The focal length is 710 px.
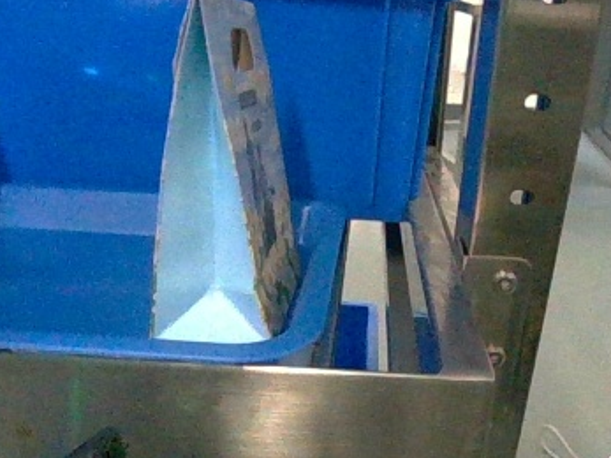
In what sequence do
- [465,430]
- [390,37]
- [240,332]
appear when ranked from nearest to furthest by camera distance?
[465,430] < [240,332] < [390,37]

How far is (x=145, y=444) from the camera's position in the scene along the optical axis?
275 millimetres

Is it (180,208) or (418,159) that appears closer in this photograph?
(180,208)

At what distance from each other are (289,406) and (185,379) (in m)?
0.041

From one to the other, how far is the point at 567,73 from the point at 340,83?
0.583 ft

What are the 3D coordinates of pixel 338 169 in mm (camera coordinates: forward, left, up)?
(501, -25, 41)

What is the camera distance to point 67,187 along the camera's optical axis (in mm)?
519

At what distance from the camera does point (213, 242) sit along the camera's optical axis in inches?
12.51

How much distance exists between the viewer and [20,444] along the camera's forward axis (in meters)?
0.276

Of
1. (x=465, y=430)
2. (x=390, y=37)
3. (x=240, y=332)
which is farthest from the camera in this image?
(x=390, y=37)

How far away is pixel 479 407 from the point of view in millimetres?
263

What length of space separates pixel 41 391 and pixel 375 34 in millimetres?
314

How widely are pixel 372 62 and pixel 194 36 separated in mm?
212

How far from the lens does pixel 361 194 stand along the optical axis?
1.657ft

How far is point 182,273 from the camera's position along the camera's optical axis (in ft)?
1.024

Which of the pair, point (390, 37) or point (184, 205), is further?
point (390, 37)

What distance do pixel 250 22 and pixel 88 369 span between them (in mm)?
193

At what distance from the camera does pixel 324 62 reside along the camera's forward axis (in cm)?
47.9

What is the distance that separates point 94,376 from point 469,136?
0.239m

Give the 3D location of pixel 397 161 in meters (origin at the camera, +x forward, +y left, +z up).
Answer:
(0.499, -0.065, 0.047)

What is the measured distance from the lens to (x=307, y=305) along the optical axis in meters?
0.322

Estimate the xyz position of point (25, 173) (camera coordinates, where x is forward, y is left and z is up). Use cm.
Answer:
(52.4, 19.8, 3.9)

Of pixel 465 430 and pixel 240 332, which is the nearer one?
pixel 465 430
